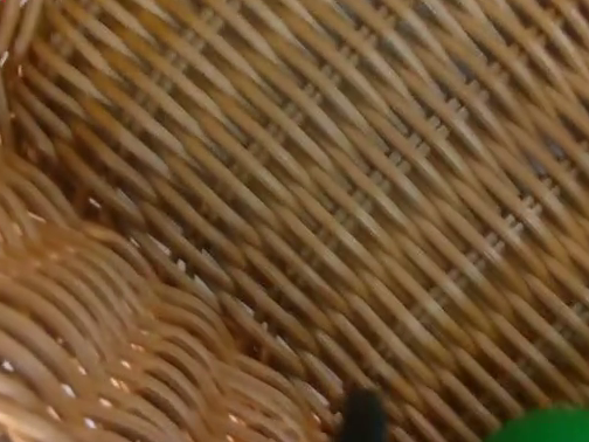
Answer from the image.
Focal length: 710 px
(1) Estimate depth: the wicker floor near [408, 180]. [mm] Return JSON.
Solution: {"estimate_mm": 152}
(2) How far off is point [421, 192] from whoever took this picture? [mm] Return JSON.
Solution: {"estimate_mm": 152}
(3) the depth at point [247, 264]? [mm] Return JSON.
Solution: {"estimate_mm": 154}
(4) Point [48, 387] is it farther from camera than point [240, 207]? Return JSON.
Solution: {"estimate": false}
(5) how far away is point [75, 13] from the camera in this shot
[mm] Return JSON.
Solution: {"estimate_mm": 153}
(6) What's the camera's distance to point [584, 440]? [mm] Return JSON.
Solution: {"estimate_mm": 114}
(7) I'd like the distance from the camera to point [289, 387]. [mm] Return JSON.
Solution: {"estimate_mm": 151}
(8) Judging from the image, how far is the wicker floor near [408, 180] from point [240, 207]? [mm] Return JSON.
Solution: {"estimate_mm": 36}
